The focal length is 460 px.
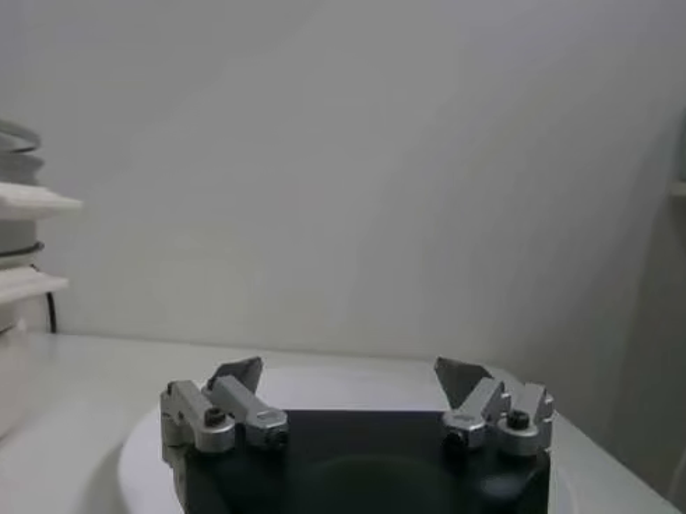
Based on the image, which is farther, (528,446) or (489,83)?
(489,83)

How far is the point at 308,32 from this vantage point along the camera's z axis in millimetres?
595

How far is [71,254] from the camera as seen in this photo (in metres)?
0.613

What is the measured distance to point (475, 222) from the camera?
0.644 m

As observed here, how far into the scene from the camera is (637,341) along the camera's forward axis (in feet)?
2.246

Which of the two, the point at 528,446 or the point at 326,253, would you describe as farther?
the point at 326,253

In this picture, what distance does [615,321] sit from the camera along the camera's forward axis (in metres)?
0.678

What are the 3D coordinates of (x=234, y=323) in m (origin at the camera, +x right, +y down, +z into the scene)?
(-0.154, 0.093, 0.638)

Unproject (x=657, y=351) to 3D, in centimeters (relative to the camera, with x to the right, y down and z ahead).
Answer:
(46.7, 14.0, 68.8)

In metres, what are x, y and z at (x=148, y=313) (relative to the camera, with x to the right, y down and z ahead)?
(-0.272, 0.079, 0.629)

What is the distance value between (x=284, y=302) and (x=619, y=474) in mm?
420

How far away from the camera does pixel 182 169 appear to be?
61.0cm

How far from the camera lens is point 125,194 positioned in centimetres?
60.9

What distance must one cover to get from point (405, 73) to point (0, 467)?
591 millimetres

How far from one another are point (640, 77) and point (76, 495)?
783 mm

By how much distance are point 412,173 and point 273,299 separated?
259 millimetres

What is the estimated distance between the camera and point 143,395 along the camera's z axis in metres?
0.453

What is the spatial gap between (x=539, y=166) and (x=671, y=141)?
18.9cm

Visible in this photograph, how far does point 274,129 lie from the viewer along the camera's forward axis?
611mm

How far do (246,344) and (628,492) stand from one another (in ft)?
1.509

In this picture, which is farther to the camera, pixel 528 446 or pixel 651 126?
pixel 651 126
